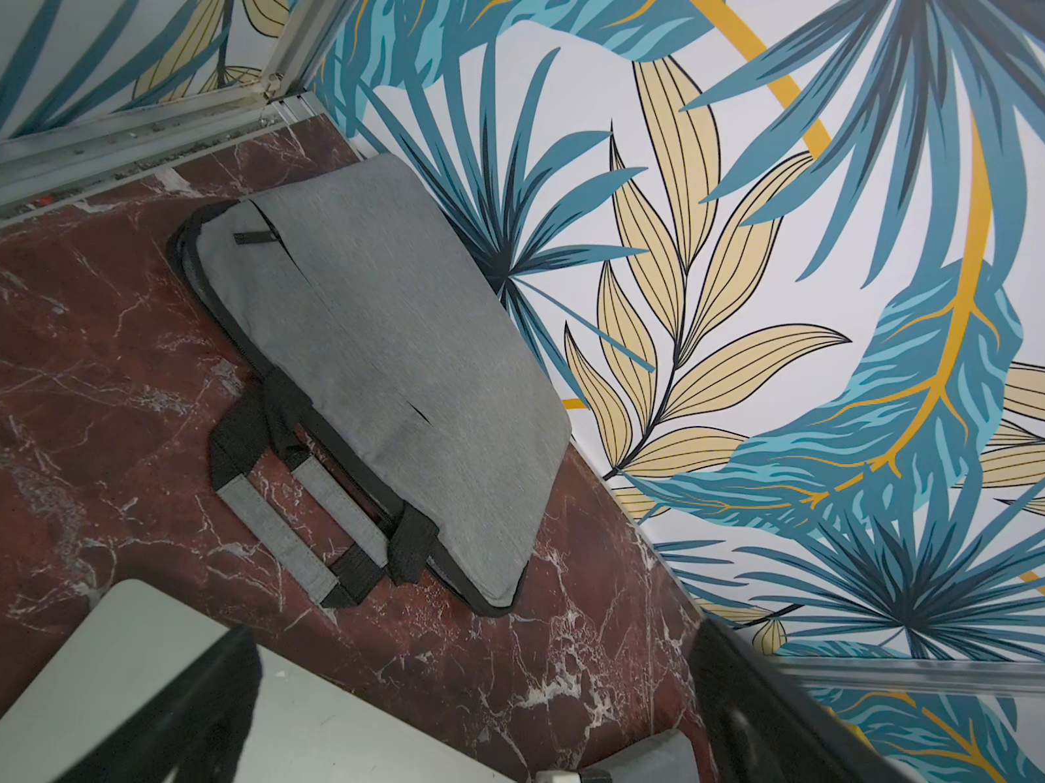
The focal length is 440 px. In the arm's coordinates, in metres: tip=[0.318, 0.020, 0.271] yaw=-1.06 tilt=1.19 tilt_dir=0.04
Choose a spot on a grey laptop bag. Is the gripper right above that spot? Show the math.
Grey laptop bag: at (330, 270)
Where the gripper would land: (135, 646)
Error right in the image ≈ 0.051 m
Error up in the image ≈ 0.271 m
Image right, in the arm's axes = (cos(yaw), sin(yaw)) = (cos(-1.06), sin(-1.06)) = (0.489, -0.872)
Image up, in the arm's axes = (-sin(yaw), cos(yaw)) = (0.872, 0.489)
Move = error right × image right + error up × image up = 0.051 × (0.489, -0.872) + 0.271 × (0.872, 0.489) = (0.261, 0.088) m
New position = tip + move = (0.318, 0.020) + (0.261, 0.088) = (0.579, 0.108) m
Length of the move = √(0.261² + 0.088²) = 0.275 m
Lined up (within 0.02 m)? 0.275 ≥ 0.02, so no
